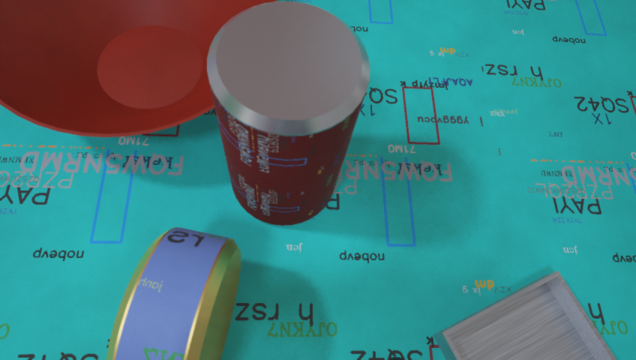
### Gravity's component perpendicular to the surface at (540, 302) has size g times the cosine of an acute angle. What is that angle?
About 0 degrees

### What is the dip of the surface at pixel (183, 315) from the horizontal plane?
About 2 degrees

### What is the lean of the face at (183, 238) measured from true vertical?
About 39 degrees

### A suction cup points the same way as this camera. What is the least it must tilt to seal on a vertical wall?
About 66 degrees

